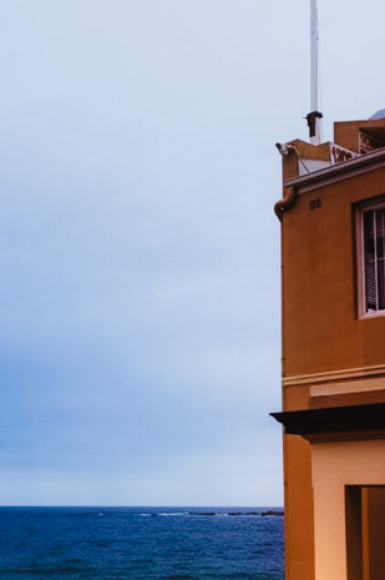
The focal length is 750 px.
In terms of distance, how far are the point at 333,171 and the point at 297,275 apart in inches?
56.6

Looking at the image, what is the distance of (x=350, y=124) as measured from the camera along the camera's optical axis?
1310cm

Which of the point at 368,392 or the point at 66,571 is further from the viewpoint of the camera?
the point at 66,571

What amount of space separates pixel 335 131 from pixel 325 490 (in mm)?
7158

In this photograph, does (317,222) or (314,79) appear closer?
(317,222)

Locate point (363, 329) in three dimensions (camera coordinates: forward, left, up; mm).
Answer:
(9187, -2089, -493)

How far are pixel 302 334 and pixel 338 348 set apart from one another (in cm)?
71

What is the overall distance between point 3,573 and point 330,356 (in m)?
72.1

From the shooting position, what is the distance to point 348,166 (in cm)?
972

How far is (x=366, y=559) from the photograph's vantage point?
9.86 meters

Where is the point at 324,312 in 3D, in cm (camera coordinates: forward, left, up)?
(968, -170, -30)

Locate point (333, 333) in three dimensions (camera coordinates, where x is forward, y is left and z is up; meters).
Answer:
(9.52, -1.79, -0.56)

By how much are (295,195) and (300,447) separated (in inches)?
139

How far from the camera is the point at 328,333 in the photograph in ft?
31.4

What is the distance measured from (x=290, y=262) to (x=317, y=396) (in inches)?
87.7

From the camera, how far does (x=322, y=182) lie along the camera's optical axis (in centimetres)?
1010

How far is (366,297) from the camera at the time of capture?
945 centimetres

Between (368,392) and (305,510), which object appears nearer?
(368,392)

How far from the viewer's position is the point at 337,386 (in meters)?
9.26

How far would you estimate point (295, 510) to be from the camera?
1035 cm

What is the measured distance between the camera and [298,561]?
10.2m

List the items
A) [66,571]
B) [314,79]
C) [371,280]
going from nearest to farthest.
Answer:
[371,280], [314,79], [66,571]

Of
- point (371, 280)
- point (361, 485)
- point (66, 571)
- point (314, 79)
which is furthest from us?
point (66, 571)
